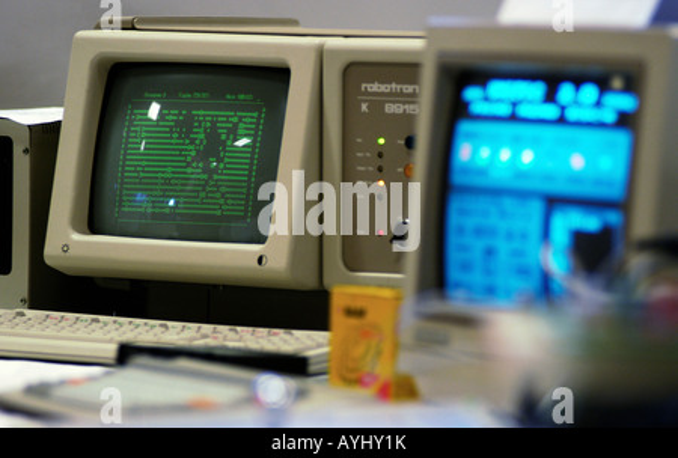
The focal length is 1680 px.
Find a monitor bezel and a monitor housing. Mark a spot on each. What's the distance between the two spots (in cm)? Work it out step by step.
Monitor bezel: pixel (181, 253), depth ~ 170.9 cm
Monitor housing: pixel (293, 172), depth ~ 168.3 cm
Gap across the image ~ 14.0 cm
Depth gap = 170.9 - 168.3 = 2.6 cm
Distance = sqrt(gap across the image**2 + depth gap**2) = sqrt(14.0**2 + 2.6**2) = 14.2 cm
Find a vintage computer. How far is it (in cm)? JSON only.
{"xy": [211, 163], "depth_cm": 172.2}
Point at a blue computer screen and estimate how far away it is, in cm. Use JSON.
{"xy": [534, 183], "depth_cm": 131.8}
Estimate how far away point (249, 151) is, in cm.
171.3
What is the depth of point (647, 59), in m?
1.283
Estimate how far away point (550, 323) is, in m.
1.213
